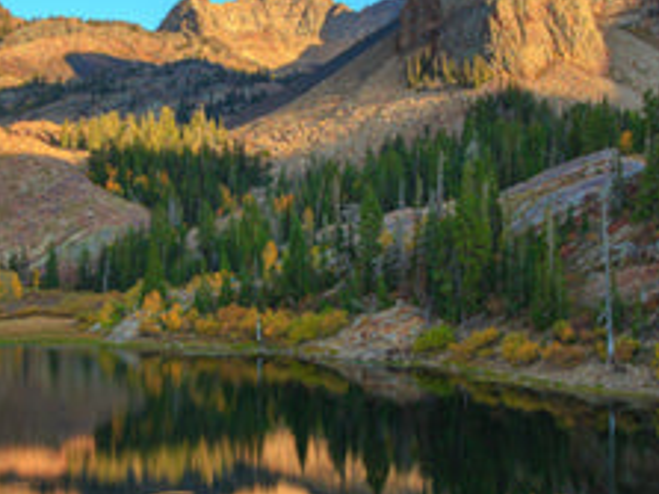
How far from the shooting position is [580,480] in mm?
43645

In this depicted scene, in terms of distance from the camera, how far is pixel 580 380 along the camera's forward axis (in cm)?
7473

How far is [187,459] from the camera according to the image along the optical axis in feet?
168

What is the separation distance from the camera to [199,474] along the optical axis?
4799 cm

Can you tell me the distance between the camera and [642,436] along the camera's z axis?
53.8m

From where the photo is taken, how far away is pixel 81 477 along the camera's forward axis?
4761 centimetres

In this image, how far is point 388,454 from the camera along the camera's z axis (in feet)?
169

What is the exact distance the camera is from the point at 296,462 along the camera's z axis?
50.3 metres

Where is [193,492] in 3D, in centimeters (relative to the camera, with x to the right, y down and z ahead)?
(-702, 1261, 4443)

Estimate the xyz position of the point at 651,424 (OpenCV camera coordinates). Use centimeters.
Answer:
(2058, 1149, 5734)

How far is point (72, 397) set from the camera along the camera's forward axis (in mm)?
75262

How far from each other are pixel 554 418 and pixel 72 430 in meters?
33.2

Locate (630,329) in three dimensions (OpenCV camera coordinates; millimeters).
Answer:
(25720, 7240, 76755)
